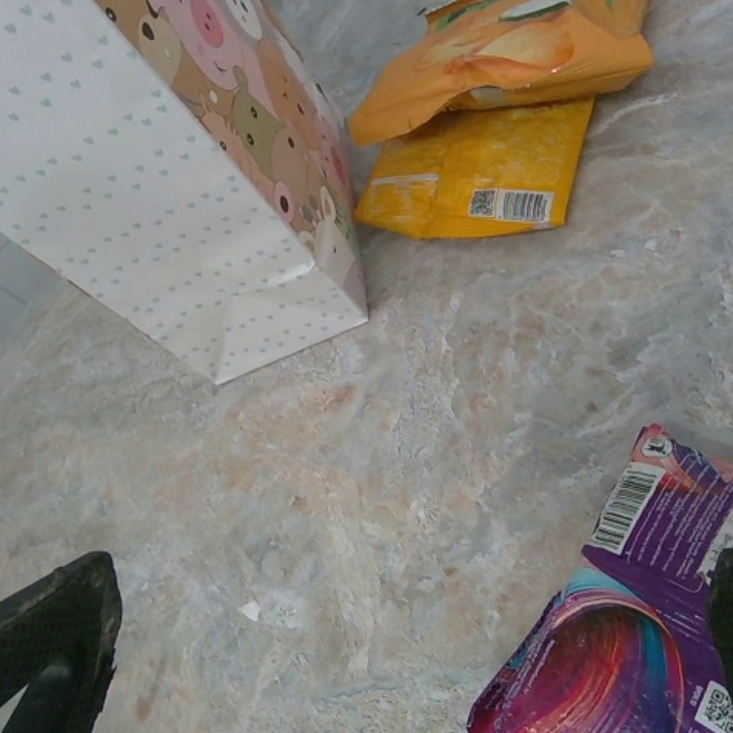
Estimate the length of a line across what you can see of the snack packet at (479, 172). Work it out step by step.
Physical size ≈ 12.6 cm
Edge pixels: (368, 185), (576, 162)
Size in the image = sqrt((576 - 368)^2 + (185 - 162)^2) = 209 px
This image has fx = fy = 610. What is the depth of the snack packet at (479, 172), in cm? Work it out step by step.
Depth = focal length * physical size / size in the image = 610 * 12.6 / 209 = 36.8 cm
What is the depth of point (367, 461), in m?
0.305
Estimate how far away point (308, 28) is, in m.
0.580
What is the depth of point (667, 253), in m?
0.284
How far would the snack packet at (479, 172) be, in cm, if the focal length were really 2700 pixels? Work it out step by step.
Depth = focal length * physical size / size in the image = 2700 * 12.6 / 209 = 162.8 cm
